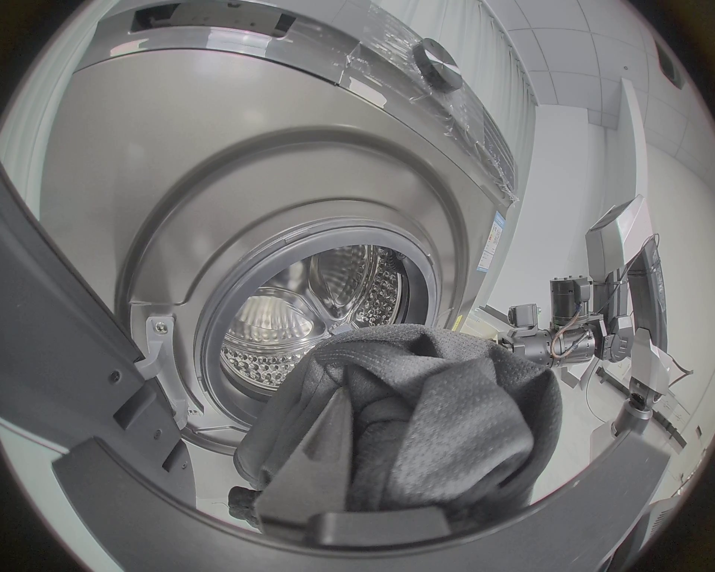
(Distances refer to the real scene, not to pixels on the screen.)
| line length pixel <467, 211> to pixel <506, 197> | 5.4 inches |
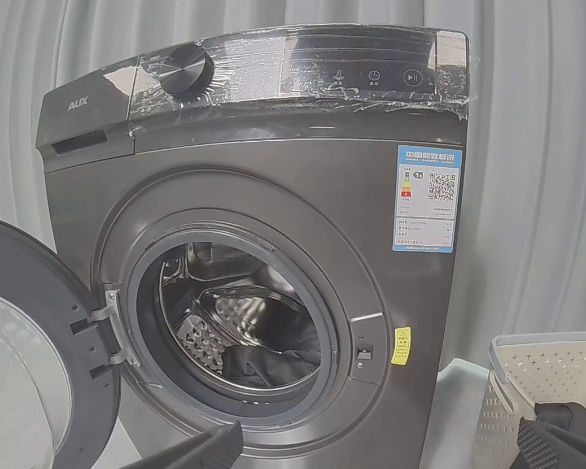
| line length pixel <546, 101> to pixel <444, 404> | 39.1 inches |
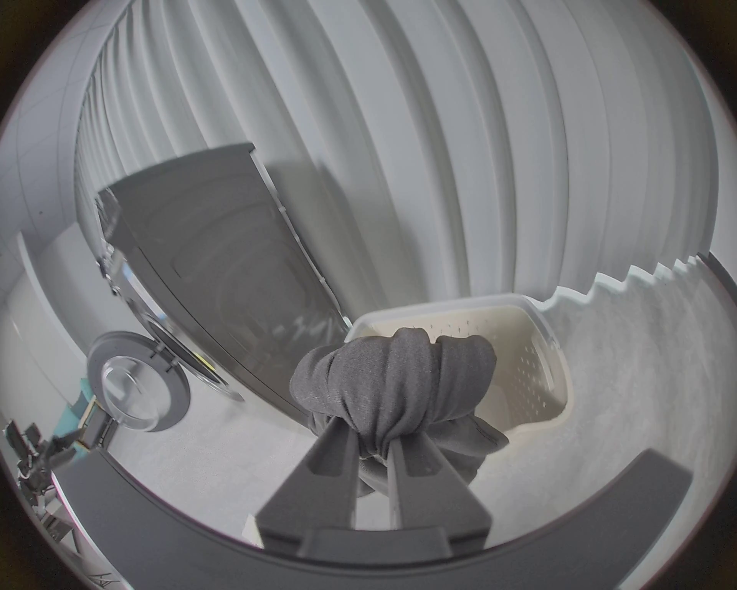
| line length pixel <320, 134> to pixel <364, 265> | 18.5 inches |
